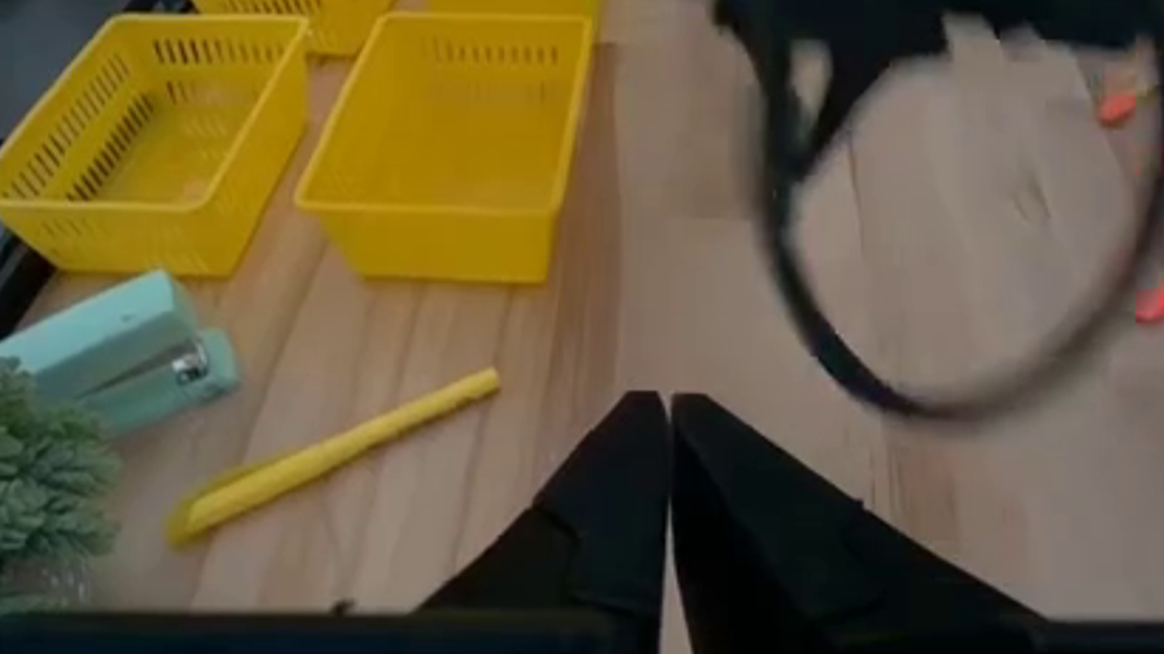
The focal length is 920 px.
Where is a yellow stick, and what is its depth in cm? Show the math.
Location: (256, 485)
Edges: (169, 525), (492, 368)
Size in the image = √((492 − 169)² + (525 − 368)²) = 359 px
Real size ≈ 13.4 cm
Distance from the camera = focal length × real size / size in the image = 920 × 13.4 / 359 = 34.3 cm
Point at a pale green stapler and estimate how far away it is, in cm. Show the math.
Location: (123, 358)
Edges: (82, 305), (137, 426)
Size in the image = √((137 − 82)² + (426 − 305)²) = 133 px
Real size ≈ 5.4 cm
Distance from the camera = focal length × real size / size in the image = 920 × 5.4 / 133 = 37.4 cm
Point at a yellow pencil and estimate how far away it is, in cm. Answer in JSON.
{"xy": [1162, 301], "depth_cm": 39.8}
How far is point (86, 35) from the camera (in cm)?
215.2
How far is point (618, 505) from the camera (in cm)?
7.6
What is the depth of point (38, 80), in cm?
203.0
